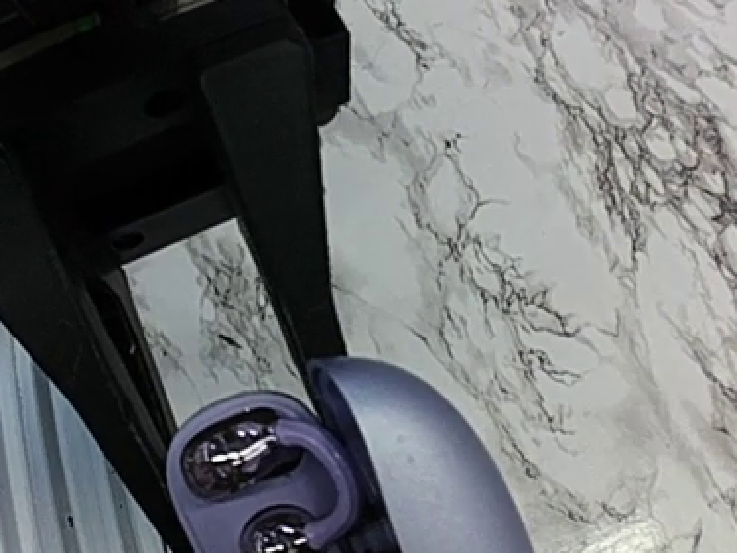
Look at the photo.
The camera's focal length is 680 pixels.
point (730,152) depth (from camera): 17.3 in
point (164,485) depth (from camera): 4.1 in
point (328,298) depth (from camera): 4.3 in
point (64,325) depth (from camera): 4.0 in
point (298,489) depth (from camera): 3.8 in
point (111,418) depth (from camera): 4.0 in
